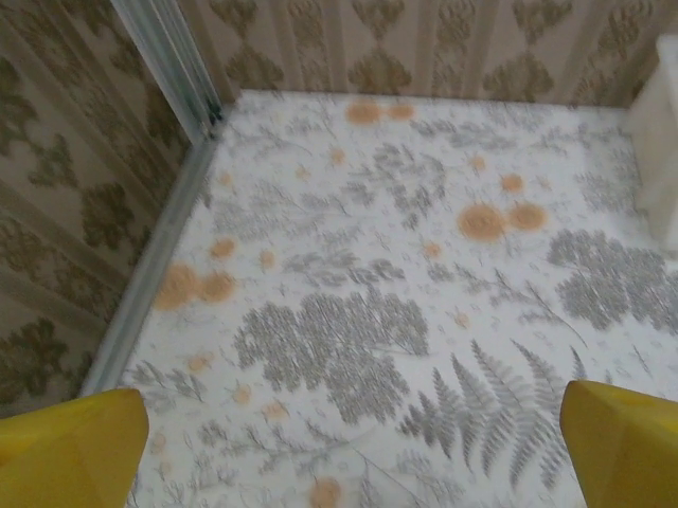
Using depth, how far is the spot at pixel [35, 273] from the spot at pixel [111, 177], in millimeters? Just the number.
115
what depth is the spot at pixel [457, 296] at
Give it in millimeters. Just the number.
337
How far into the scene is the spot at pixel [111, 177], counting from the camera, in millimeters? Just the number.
394
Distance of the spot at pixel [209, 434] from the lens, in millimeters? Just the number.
304
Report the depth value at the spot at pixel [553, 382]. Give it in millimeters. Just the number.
298
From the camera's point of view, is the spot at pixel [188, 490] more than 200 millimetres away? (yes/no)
yes
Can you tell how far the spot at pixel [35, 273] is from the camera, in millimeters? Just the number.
326
